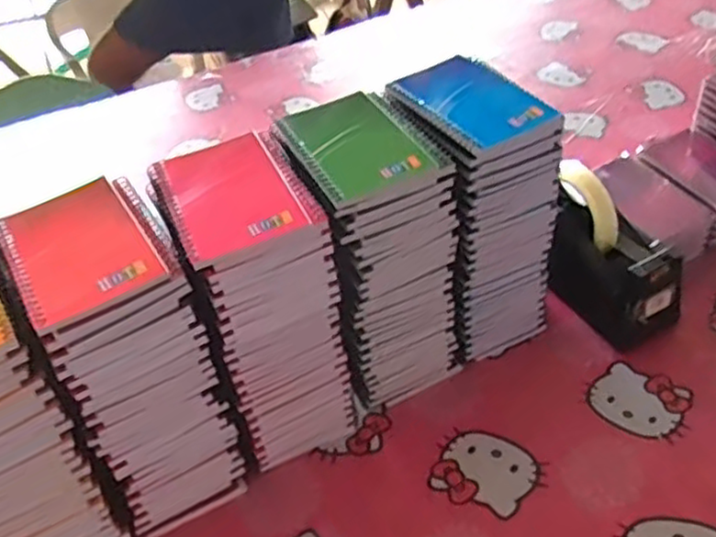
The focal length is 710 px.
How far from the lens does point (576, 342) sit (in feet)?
2.209

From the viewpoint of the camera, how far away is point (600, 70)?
1049 millimetres

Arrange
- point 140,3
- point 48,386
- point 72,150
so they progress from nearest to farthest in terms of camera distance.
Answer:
point 48,386 < point 72,150 < point 140,3

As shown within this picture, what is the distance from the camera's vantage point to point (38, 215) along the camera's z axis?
51.3 cm

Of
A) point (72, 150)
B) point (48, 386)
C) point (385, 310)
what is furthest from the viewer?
point (72, 150)

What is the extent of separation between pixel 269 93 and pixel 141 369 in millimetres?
718

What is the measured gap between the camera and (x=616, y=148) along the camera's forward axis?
0.889 m

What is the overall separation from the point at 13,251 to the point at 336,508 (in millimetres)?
308

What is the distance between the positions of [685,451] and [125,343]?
44.5 centimetres

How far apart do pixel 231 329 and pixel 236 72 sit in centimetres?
77.7

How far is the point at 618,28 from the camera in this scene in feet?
3.679

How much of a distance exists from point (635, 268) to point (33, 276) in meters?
0.468

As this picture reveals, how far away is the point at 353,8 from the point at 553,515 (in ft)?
7.373

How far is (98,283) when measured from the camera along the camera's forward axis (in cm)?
45.1

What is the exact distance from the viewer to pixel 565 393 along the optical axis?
0.628 metres

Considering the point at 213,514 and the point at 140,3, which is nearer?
the point at 213,514

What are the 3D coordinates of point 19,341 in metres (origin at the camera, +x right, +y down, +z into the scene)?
(-0.200, 0.044, 0.439)

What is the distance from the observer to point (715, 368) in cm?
62.5

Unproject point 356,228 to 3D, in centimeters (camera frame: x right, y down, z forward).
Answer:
(0.0, -2.9, 51.2)

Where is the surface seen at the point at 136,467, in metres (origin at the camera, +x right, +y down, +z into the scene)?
(-0.162, 0.146, 0.535)

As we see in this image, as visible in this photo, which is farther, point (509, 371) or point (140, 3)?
point (140, 3)

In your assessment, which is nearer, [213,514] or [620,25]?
[213,514]

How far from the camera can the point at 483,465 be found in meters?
0.586
